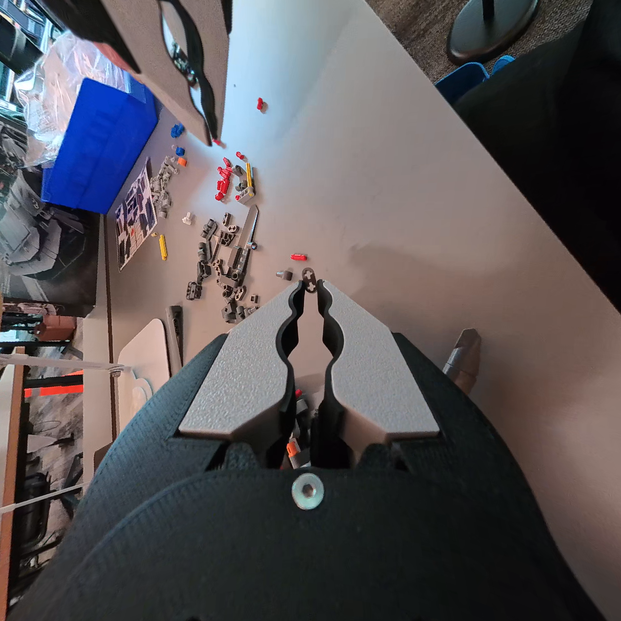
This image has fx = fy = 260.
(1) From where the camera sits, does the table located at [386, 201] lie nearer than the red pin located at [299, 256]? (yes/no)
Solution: Yes
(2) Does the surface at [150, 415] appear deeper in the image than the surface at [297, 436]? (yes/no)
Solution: No
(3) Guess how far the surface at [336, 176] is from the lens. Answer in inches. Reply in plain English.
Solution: 8.4 inches.
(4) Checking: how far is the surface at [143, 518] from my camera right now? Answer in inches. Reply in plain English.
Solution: The surface at [143, 518] sits about 1.8 inches away.
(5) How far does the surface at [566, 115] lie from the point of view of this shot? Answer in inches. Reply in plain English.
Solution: Estimated at 9.4 inches.
